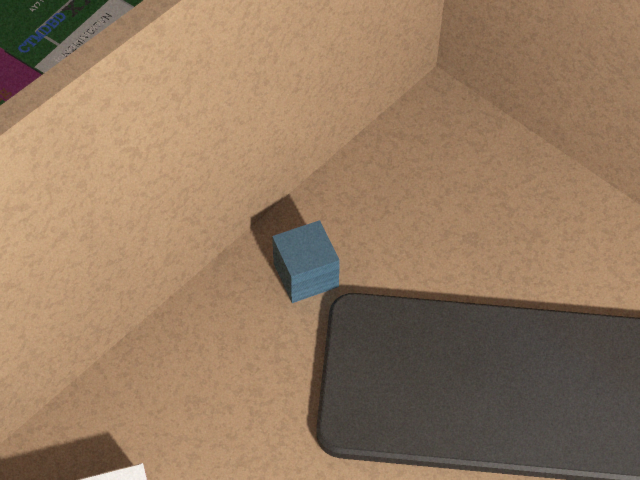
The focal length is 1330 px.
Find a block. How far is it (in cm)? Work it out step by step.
Location: (306, 261)
Edge pixels: (295, 229), (317, 293)
Apparent size = √((317 - 295)² + (293 - 229)²) = 68 px
Physical size ≈ 3.0 cm
Distance = focal length × physical size / apparent size = 1330 × 3.0 / 68 = 58.7 cm
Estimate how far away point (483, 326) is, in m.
0.569
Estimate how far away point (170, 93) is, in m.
0.486
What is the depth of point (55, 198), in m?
0.470
